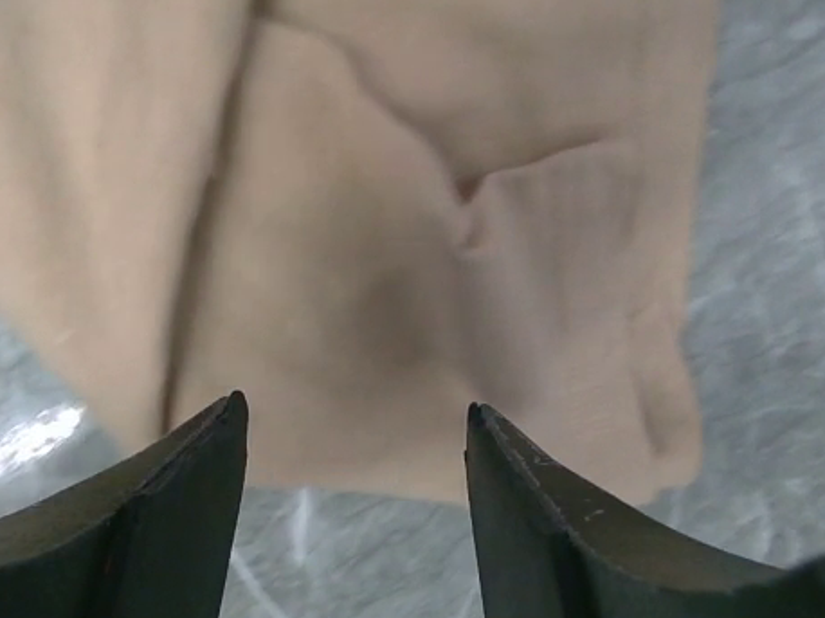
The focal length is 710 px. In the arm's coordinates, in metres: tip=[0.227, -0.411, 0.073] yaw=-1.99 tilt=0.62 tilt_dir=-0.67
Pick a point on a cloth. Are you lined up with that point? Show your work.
Cloth: pixel (343, 157)
Spot straight below the gripper: (329, 337)
Error right in the image ≈ 0.004 m
Error up in the image ≈ 0.050 m
Image right, in the arm's axes = (cos(yaw), sin(yaw)) = (cos(-1.99), sin(-1.99)) = (-0.407, -0.913)
Image up, in the arm's axes = (-sin(yaw), cos(yaw)) = (0.913, -0.407)
Move = error right × image right + error up × image up = 0.004 × (-0.407, -0.913) + 0.050 × (0.913, -0.407) = (0.044, -0.024) m
Goal = tip + move = (0.227, -0.411) + (0.044, -0.024) = (0.271, -0.435) m
Distance to move = √(0.044² + (-0.024)²) = 0.050 m
Lined up (within 0.02 m)? 0.050 ≥ 0.02, so no
